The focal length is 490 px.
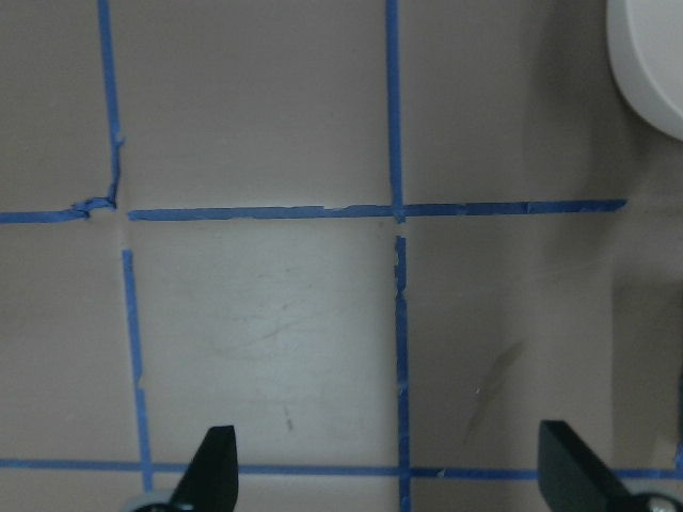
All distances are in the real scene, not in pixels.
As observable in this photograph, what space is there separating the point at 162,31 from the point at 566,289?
40.1cm

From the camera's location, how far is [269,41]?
0.406m

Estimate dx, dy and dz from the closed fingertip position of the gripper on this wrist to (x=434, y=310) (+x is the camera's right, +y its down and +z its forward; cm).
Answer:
(6.5, -1.2, 26.5)

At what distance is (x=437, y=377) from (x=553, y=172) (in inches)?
7.81

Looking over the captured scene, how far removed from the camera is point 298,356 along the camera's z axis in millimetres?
439

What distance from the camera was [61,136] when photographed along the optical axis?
429 mm

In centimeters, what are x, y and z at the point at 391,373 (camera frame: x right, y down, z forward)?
(4.1, 10.2, 43.5)

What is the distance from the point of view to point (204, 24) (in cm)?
40.9

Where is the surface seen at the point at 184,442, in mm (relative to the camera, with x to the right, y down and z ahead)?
(-148, 170, 457)

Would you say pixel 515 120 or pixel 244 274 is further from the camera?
pixel 244 274

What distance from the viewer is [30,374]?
1.504 feet

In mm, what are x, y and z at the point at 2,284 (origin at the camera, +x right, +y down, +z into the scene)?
(-311, 24, 449)

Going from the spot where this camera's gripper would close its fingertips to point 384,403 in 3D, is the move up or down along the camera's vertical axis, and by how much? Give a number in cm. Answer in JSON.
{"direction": "down", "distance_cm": 7.2}

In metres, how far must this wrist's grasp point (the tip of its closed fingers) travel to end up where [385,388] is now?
0.284

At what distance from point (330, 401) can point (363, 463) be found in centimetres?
6.5

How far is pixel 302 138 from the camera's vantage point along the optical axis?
0.415m

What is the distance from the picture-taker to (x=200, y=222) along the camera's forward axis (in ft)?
1.411

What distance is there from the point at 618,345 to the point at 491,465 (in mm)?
152

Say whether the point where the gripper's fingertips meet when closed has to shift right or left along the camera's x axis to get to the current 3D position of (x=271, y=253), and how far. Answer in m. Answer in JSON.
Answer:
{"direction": "left", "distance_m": 0.076}

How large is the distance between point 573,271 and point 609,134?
11.4cm

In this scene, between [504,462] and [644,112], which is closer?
[644,112]

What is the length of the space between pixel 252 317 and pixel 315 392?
3.43 inches

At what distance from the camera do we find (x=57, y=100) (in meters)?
0.425

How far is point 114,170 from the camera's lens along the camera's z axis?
42.9cm
